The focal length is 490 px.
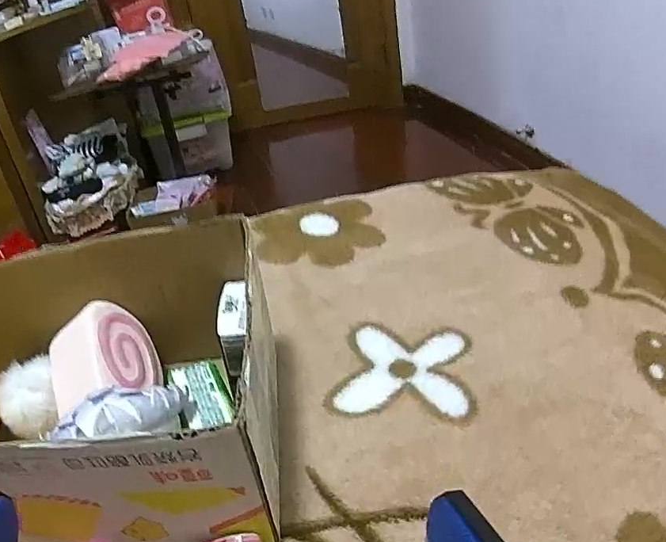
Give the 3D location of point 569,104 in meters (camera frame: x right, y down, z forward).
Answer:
(0.744, -0.525, 1.323)

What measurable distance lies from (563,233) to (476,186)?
0.109 metres

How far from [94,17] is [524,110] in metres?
1.389

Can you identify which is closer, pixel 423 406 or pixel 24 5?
pixel 423 406

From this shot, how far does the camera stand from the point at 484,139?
1.782 metres

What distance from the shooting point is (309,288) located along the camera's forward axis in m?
0.381

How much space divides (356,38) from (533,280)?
1863 mm

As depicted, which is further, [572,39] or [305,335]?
[572,39]

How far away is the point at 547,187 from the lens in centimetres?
51.3

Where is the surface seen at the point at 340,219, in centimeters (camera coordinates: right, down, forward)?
(0.8, -4.7, 45.4)

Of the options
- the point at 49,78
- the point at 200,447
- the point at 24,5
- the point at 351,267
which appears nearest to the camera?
the point at 200,447

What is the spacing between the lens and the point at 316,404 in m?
0.292

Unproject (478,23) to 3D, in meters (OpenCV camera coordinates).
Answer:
(0.567, -0.904, 1.569)

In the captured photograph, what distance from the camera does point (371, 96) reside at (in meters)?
2.120

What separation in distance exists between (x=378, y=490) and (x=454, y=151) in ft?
5.642

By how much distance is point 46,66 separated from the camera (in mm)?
1213

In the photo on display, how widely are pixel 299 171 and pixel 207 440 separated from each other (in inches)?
61.91

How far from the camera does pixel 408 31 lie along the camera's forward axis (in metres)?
1.997

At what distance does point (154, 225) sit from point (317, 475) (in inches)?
43.08

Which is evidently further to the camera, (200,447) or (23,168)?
(23,168)

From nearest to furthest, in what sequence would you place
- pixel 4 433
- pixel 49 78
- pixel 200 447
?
pixel 200 447, pixel 4 433, pixel 49 78

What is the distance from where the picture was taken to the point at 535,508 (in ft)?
0.733

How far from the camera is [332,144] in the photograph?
6.103 feet
